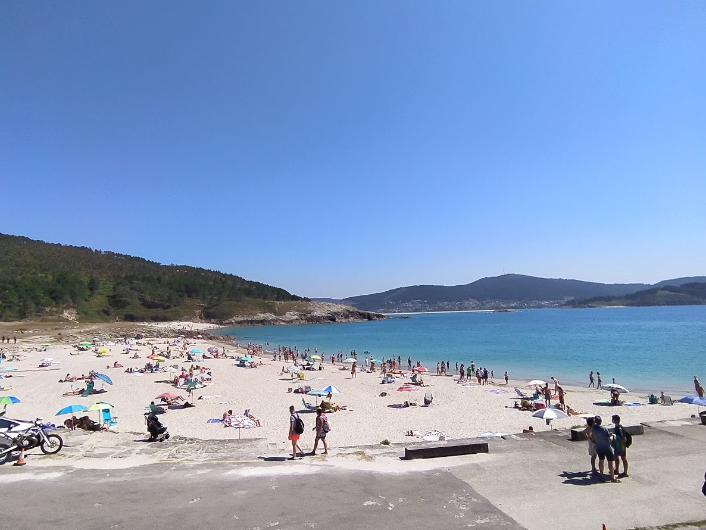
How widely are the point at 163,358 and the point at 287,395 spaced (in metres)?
24.0

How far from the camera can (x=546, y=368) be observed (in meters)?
51.7

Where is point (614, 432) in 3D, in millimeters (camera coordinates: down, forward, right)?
(3759, 10724, 5799)

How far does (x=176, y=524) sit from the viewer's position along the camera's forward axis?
815 cm

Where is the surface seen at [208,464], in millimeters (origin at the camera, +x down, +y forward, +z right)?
(5309, 12193, -3840)

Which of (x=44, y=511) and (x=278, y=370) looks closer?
(x=44, y=511)

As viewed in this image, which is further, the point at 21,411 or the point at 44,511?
the point at 21,411

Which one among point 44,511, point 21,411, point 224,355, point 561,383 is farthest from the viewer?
point 224,355

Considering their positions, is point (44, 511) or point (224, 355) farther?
point (224, 355)

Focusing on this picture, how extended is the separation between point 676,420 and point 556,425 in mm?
6067

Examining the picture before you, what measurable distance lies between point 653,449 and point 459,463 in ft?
18.0

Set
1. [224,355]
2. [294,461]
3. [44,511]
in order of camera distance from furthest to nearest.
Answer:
[224,355] → [294,461] → [44,511]

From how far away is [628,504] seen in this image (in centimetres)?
935

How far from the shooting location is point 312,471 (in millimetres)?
11453

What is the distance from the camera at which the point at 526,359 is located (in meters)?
60.4

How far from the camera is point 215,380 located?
39268mm

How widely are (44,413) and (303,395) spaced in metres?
14.9

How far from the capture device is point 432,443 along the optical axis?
12.9m

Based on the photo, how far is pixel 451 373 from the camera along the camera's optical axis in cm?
4950

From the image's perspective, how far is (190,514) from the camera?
865cm

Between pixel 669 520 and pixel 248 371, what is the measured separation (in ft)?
137

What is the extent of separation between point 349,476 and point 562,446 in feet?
21.0

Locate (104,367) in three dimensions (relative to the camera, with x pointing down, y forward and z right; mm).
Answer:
(10077, 44281, -24299)
